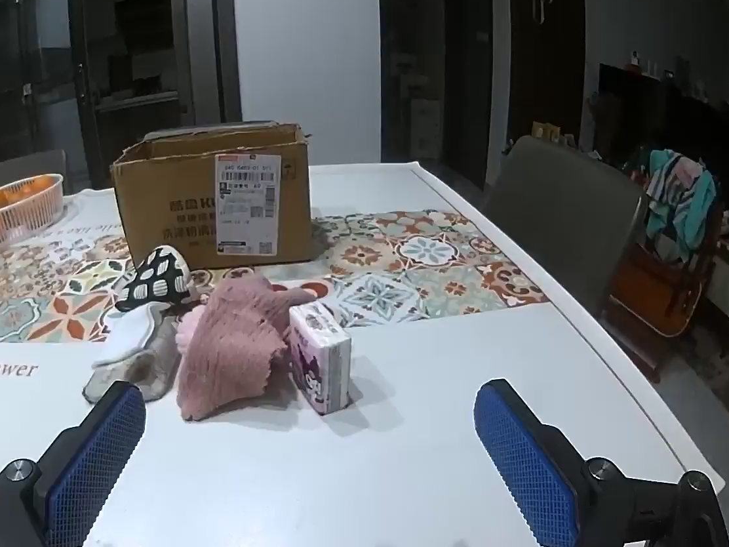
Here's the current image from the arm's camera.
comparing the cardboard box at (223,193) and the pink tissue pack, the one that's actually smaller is the pink tissue pack.
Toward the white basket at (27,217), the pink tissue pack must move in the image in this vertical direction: up.
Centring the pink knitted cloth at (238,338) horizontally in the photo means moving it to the right.
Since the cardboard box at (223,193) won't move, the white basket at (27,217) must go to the right in the image to meet it.
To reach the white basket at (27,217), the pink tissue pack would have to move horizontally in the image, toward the left.
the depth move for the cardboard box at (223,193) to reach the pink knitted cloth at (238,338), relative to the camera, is closer
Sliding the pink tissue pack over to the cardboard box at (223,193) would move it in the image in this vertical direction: up.
